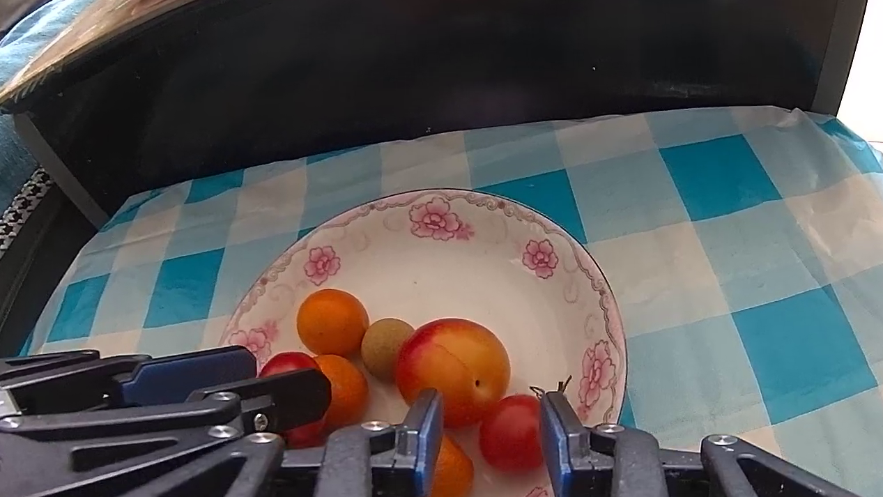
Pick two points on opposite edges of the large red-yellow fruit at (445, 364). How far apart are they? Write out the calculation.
Actual size ≈ 4.1 cm
Edge pixels: (407, 340), (499, 398)
Apparent size = √((499 − 407)² + (398 − 340)²) = 109 px
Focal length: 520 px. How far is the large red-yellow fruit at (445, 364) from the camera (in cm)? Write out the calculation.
Depth = focal length × actual size ÷ apparent size = 520 × 4.1 ÷ 109 = 19.6 cm
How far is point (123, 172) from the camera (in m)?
0.360
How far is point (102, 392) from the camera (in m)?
0.139
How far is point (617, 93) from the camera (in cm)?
29.3
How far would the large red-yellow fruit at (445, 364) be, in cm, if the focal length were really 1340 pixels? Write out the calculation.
Depth = focal length × actual size ÷ apparent size = 1340 × 4.1 ÷ 109 = 50.4 cm
